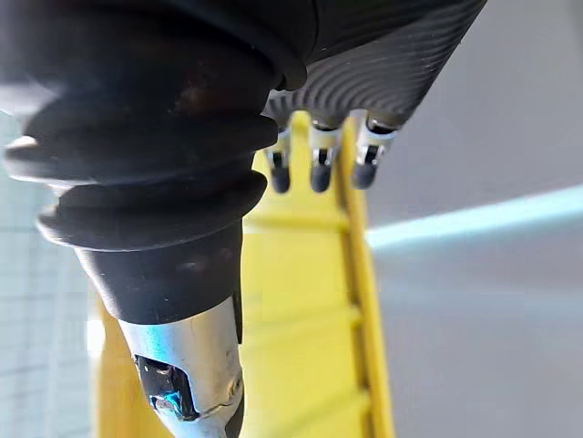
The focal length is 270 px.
[INFO] camera range to point column 221, row 411: 0.09 m
[INFO] point column 192, row 408 ↔ point column 140, row 355 distance: 0.02 m
[INFO] point column 140, row 355 range from camera: 0.08 m
[INFO] nearer to lens (point column 197, row 248 / point column 238, row 315): Point column 197, row 248
